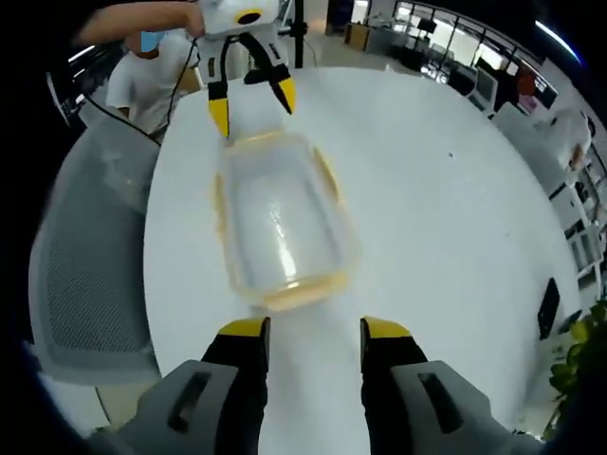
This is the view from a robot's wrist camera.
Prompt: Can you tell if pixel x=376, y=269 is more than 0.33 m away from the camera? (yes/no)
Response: No

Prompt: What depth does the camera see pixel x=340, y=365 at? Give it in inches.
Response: Roughly 6.9 in

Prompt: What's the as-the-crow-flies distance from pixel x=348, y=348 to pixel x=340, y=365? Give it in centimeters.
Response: Roughly 2.1 cm

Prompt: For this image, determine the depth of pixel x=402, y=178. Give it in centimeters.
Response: Roughly 28.9 cm

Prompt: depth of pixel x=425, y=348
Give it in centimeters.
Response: Roughly 18.0 cm

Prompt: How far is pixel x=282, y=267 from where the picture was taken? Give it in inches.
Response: Roughly 8.7 in

